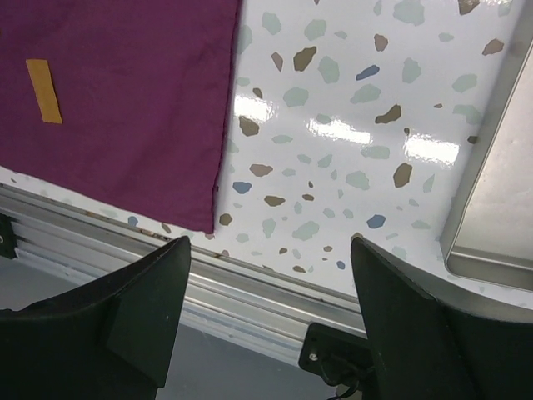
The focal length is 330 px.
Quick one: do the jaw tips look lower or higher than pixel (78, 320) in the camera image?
higher
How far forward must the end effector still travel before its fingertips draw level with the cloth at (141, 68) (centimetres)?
approx. 17.8 cm
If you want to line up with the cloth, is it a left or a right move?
left
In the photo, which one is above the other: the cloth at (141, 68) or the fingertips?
the cloth at (141, 68)
